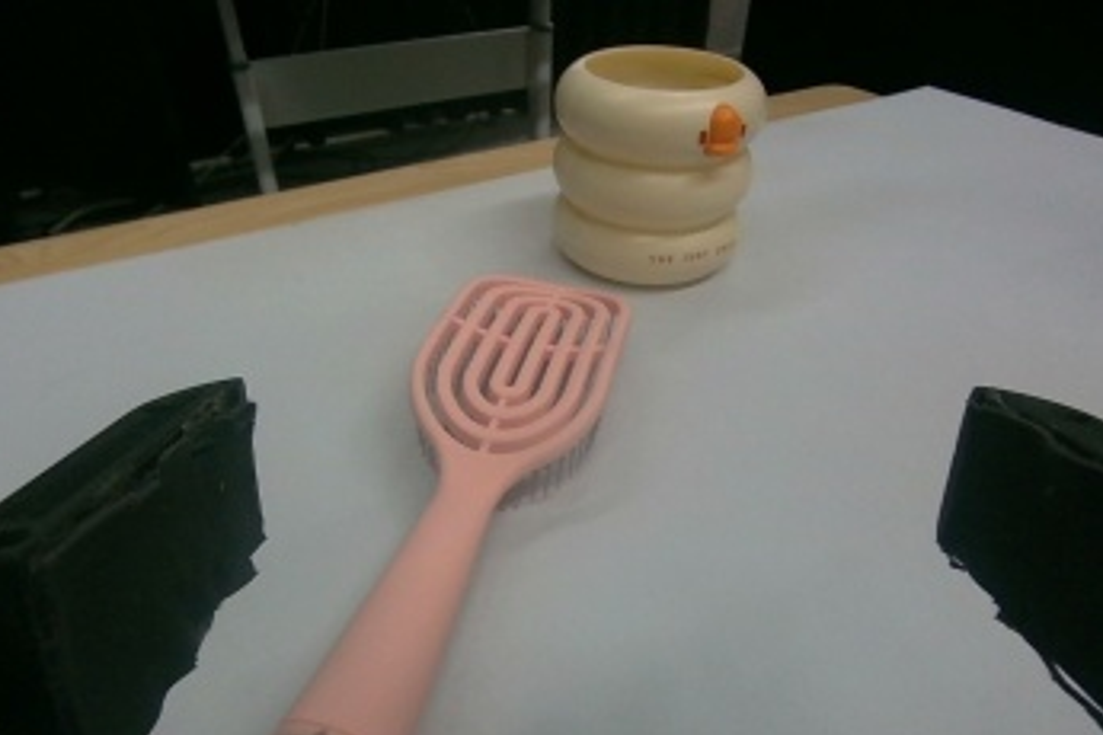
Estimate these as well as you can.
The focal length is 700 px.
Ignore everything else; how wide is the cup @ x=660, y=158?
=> 0.096 m
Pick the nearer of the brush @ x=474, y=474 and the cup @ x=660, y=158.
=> the brush
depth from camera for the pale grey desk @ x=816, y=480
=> 0.261 m
